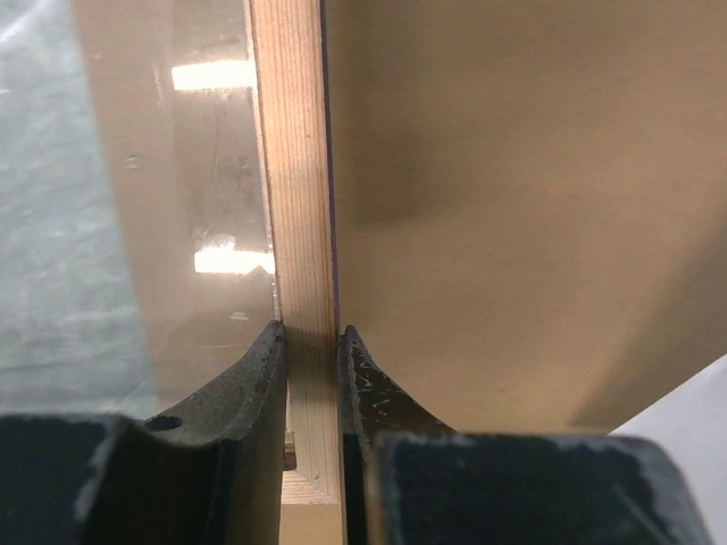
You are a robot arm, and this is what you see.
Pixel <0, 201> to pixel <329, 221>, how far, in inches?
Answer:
Roughly 5.7 inches in a straight line.
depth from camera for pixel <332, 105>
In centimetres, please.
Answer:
It's roughly 18.4 centimetres from the lens.
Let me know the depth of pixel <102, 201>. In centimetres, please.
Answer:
I'd say 18.7 centimetres.
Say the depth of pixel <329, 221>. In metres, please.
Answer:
It's about 0.125 metres away.
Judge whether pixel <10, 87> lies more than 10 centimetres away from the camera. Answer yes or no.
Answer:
Yes
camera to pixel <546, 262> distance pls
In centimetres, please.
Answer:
Estimated at 22.7 centimetres.
